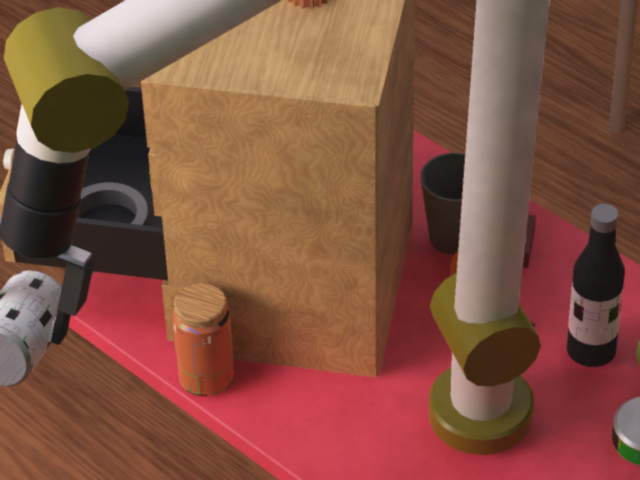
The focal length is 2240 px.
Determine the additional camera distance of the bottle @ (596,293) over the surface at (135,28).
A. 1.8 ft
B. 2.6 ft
A. 1.8 ft
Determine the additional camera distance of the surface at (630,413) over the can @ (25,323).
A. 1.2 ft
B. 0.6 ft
A. 1.2 ft
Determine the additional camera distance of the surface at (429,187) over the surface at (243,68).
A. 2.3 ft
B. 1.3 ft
B. 1.3 ft
